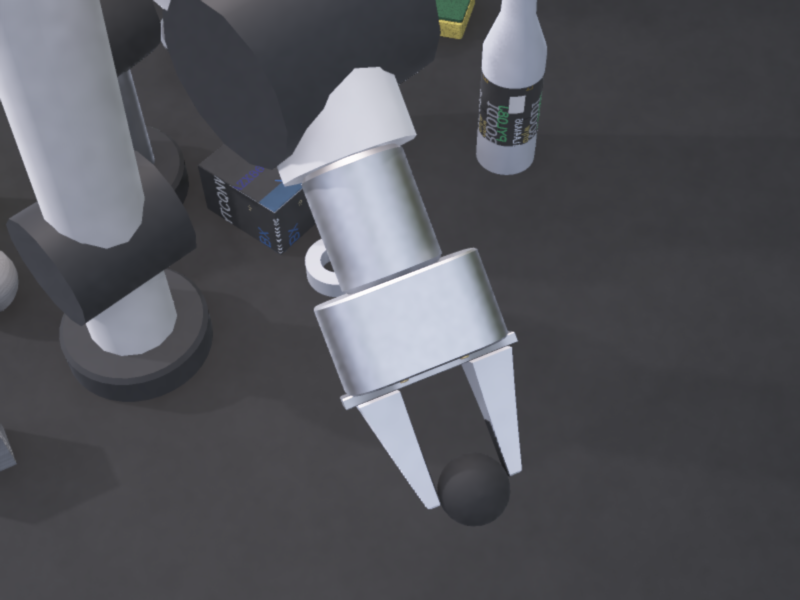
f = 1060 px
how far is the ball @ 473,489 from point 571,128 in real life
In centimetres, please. 64.6 cm
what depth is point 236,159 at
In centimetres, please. 101.2 cm
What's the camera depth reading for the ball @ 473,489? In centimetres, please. 55.9 cm
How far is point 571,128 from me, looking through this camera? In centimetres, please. 112.2 cm
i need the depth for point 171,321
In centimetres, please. 91.8 cm
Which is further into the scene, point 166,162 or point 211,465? point 166,162
